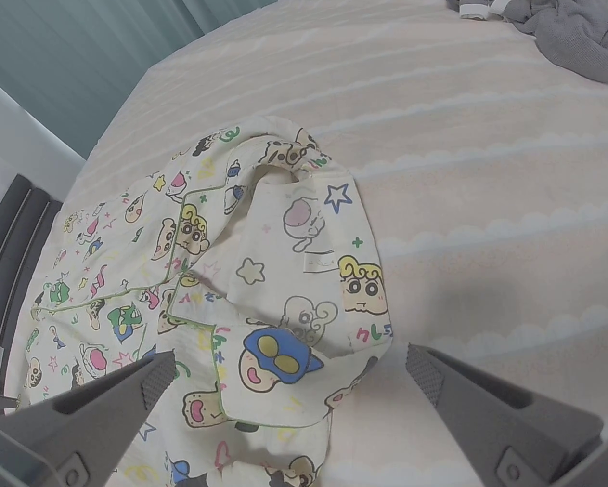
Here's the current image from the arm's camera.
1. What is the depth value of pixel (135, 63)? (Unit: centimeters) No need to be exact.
Roughly 109 centimeters.
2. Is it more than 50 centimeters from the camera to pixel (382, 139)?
no
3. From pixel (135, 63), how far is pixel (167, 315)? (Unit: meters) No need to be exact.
Around 1.74 meters, point to point.
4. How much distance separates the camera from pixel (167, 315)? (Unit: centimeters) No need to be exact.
That's 17 centimeters.
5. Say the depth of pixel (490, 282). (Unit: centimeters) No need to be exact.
Estimated at 15 centimeters.
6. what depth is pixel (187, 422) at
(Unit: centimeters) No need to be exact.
It's 13 centimeters away.
